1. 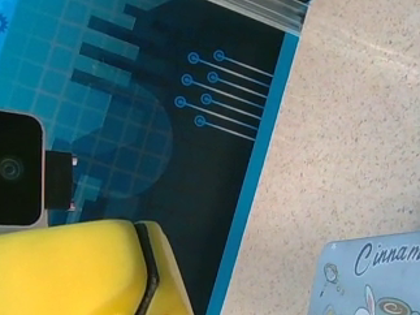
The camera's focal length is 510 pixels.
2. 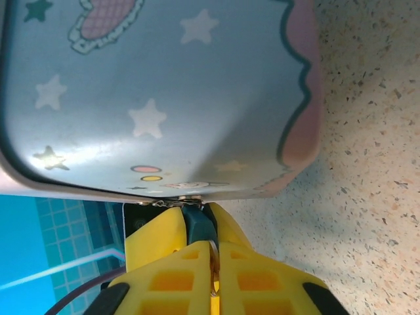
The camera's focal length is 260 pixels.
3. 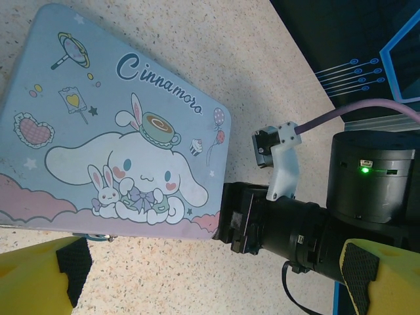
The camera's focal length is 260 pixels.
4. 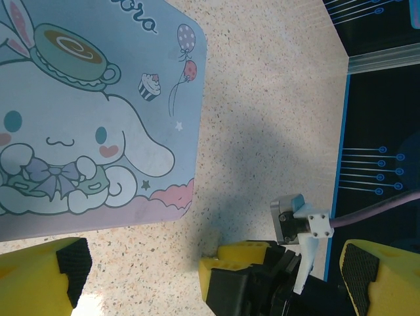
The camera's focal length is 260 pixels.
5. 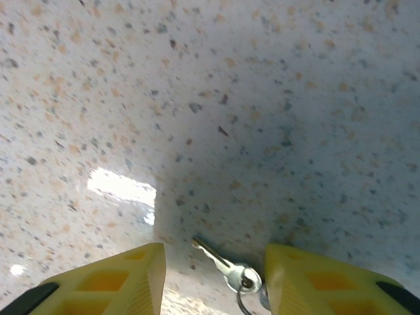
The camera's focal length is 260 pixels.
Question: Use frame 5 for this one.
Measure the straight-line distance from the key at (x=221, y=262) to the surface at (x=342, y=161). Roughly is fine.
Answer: 2 inches

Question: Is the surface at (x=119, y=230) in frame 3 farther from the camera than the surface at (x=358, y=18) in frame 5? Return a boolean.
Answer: true

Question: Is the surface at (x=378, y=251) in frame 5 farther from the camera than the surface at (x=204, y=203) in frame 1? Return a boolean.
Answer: false

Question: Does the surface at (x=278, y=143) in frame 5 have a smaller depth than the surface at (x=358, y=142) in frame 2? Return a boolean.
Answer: true

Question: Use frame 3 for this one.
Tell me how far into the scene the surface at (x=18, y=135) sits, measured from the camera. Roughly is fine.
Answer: 5 inches

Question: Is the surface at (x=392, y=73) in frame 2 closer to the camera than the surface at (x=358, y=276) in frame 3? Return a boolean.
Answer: false

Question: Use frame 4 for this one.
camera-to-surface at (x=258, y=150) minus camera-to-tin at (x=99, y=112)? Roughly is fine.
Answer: 10 inches

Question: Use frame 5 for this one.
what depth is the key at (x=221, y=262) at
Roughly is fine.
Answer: 4 inches

